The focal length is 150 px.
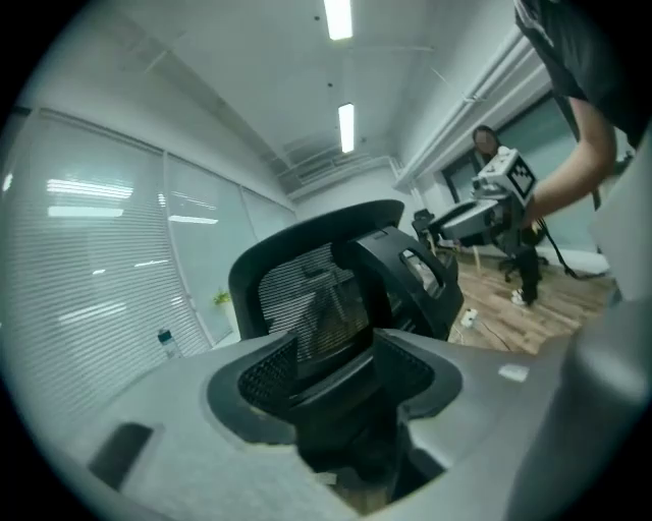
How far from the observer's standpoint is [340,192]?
3.700m

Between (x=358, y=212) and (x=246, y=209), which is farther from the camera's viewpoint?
(x=246, y=209)

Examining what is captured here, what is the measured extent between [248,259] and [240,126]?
2964mm

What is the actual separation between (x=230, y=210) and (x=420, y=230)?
3.172 m

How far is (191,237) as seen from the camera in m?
0.917

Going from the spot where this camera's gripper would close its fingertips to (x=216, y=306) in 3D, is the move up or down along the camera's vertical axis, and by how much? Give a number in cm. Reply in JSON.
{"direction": "down", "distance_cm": 29.7}

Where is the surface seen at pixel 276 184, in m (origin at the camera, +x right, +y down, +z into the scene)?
(-1.118, -1.616, 3.047)

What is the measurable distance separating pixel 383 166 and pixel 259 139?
9.957 feet

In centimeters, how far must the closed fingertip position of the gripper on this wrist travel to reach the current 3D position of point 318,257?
8.1

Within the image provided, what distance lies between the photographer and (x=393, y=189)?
3595 mm

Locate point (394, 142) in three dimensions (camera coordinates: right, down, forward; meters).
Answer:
(1.693, -2.966, 3.185)

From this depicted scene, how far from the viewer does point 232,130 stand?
1.767 meters

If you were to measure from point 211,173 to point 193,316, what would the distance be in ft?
4.675

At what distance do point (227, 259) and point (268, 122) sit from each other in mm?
2215

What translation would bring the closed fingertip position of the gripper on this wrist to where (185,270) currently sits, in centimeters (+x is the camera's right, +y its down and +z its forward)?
(-96.3, 2.2, 70.4)

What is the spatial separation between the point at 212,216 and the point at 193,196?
245 mm

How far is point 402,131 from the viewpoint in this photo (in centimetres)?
266.7

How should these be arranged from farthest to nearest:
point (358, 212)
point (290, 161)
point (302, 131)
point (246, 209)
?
point (290, 161)
point (302, 131)
point (246, 209)
point (358, 212)

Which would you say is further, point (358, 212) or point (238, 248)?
point (238, 248)

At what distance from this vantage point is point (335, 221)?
145 millimetres

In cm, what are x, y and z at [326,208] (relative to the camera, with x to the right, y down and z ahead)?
(-4.3, -128.5, 375.0)

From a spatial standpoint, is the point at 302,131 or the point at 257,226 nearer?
the point at 257,226

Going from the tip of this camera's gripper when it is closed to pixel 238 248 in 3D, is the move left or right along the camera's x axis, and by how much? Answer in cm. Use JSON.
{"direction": "left", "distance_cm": 91.5}

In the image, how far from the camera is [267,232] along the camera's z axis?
210.3 cm

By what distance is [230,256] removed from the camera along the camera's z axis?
1279 millimetres

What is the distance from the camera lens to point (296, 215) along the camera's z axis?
3811 mm

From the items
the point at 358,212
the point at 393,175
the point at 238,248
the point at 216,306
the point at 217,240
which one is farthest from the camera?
the point at 393,175
